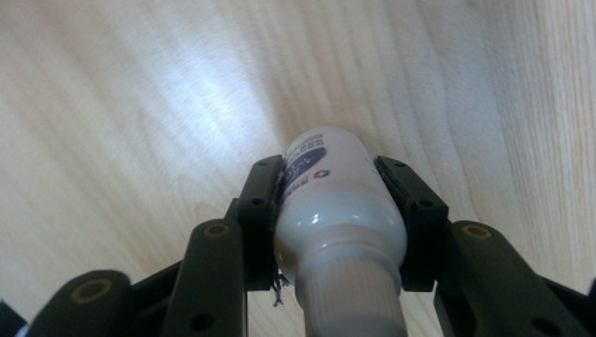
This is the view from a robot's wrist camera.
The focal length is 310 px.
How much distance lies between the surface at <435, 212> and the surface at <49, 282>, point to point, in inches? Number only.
7.4
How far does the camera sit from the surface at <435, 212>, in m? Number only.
0.072
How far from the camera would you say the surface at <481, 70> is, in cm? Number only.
11.5
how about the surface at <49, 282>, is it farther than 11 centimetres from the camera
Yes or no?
Yes
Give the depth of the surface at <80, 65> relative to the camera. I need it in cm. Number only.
11.4
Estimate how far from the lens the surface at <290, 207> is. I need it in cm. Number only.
7.2
